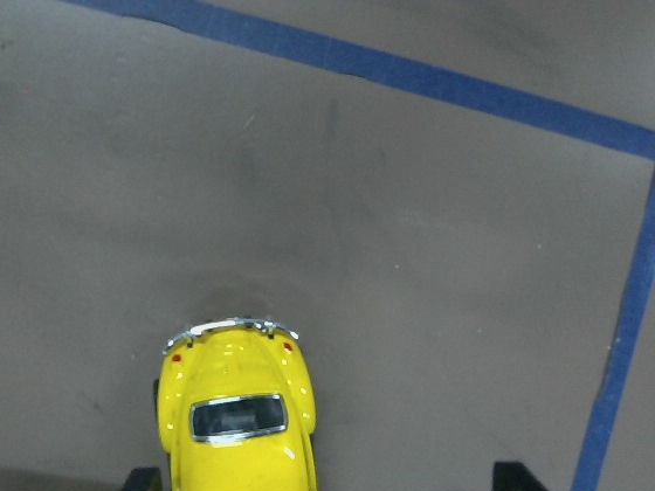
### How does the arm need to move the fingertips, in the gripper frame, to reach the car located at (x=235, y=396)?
Left by 2.5 centimetres; up by 2.7 centimetres; back by 0.9 centimetres

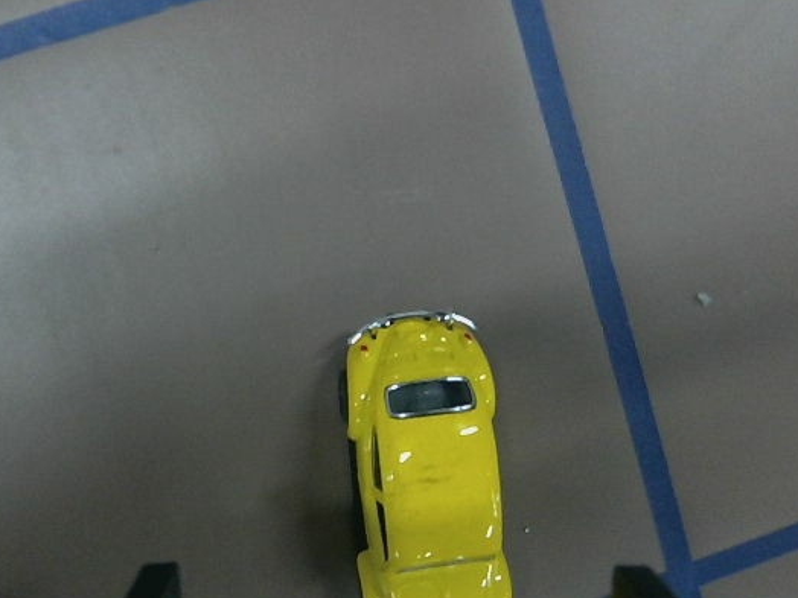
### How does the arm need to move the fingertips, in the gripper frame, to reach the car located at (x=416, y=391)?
Right by 1.1 centimetres; up by 3.4 centimetres; forward by 5.2 centimetres

